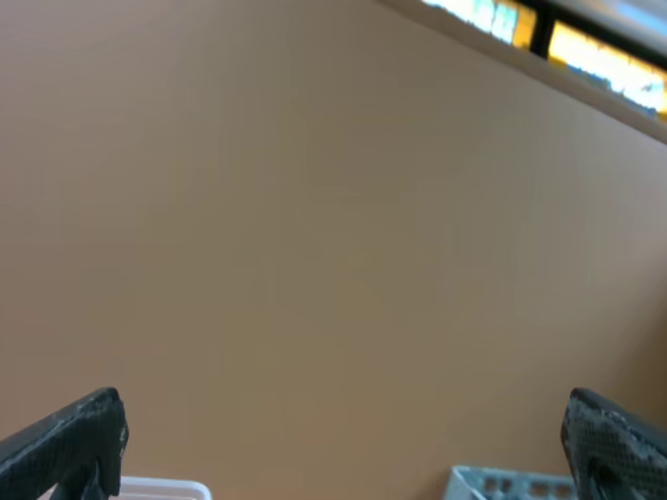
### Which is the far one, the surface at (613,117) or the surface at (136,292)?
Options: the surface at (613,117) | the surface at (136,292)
the surface at (613,117)

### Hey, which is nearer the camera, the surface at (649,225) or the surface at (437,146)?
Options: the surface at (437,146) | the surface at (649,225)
the surface at (437,146)

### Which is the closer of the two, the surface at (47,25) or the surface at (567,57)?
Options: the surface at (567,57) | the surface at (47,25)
the surface at (47,25)

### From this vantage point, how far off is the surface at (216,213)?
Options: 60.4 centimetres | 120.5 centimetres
60.4 centimetres

